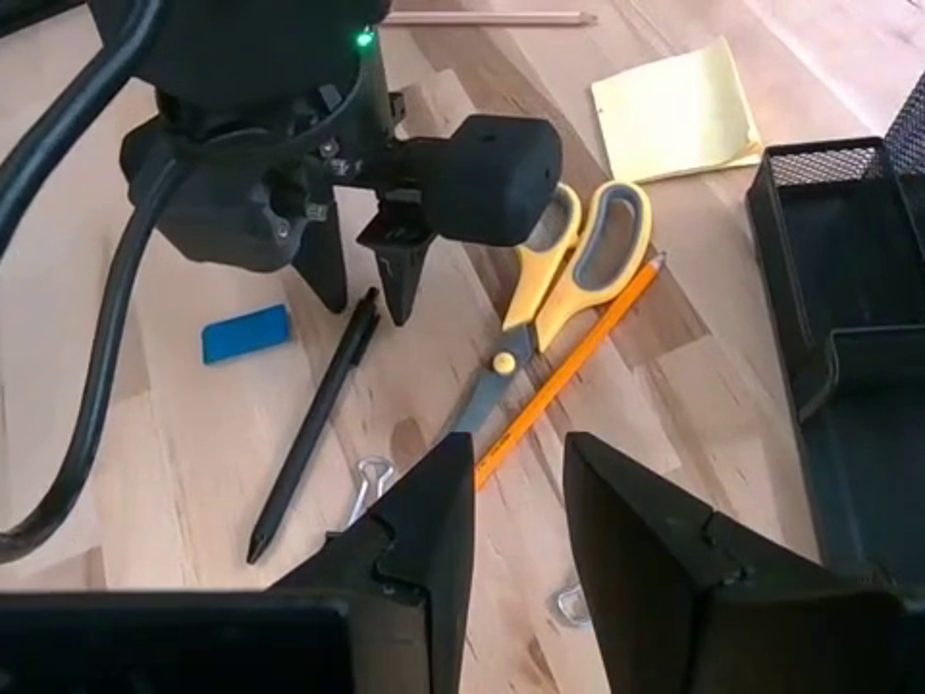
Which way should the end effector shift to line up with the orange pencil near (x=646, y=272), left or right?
Right.
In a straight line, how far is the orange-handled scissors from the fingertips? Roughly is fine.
Approx. 202 mm.
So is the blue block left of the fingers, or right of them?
Left.
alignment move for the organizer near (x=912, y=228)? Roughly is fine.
179 mm to the right and 10 mm up.
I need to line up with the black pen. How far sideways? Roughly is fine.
63 mm to the left.
